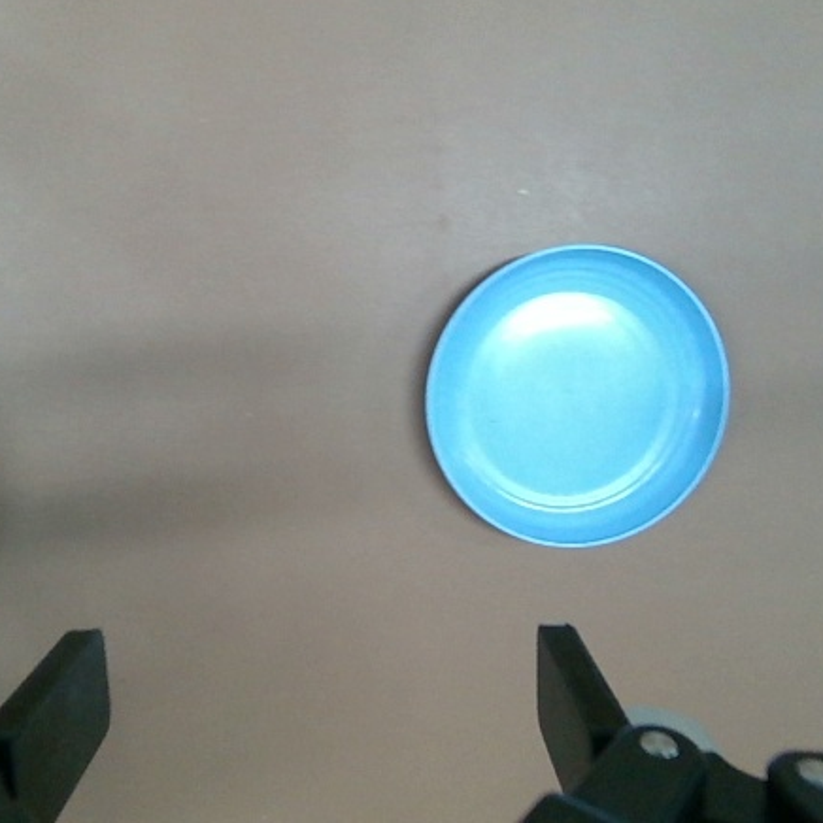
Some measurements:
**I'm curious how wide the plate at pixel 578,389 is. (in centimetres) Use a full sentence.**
Edge to edge, the plate at pixel 578,389 spans 19.6 centimetres.

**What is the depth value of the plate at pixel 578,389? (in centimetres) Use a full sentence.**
The camera sees the plate at pixel 578,389 at a depth of 48.3 centimetres.

